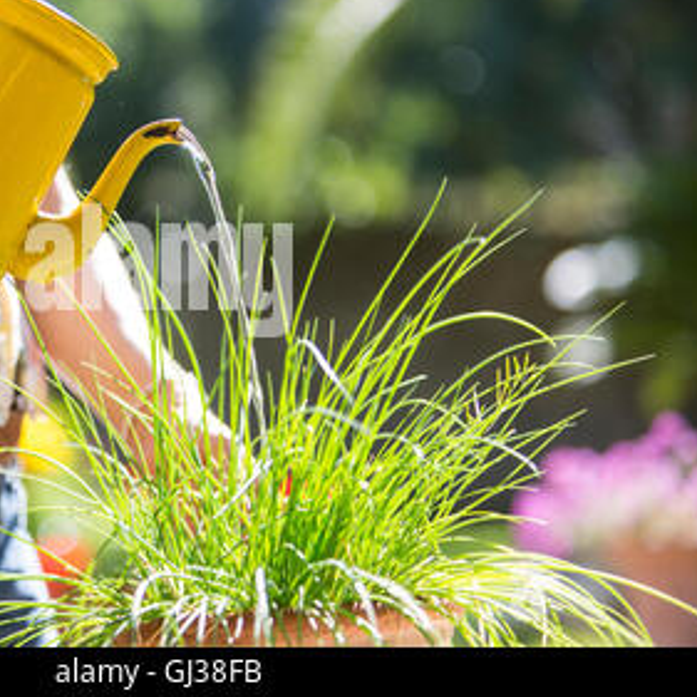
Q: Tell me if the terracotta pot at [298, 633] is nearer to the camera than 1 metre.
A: No.
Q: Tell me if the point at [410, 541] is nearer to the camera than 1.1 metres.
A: No.
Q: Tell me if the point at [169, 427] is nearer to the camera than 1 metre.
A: No.
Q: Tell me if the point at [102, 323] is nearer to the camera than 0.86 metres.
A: No.
